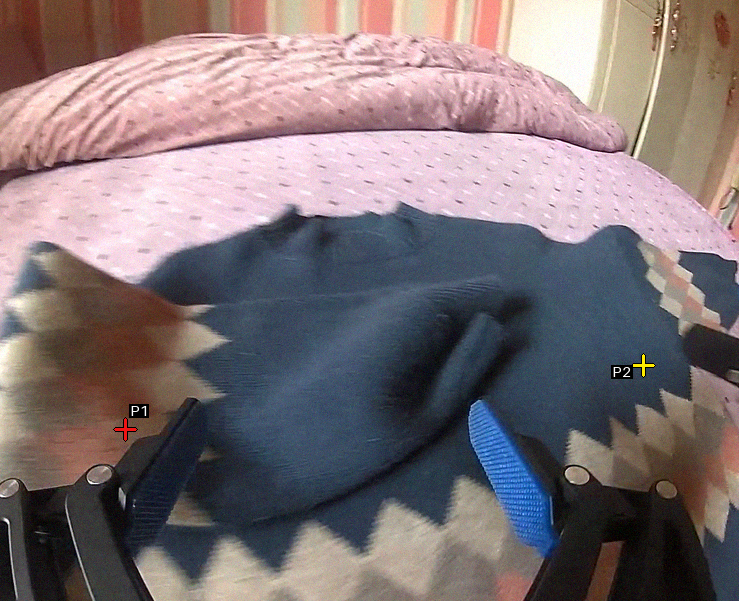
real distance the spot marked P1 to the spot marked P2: 38.6 cm
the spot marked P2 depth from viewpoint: 25.1 cm
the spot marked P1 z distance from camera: 14.4 cm
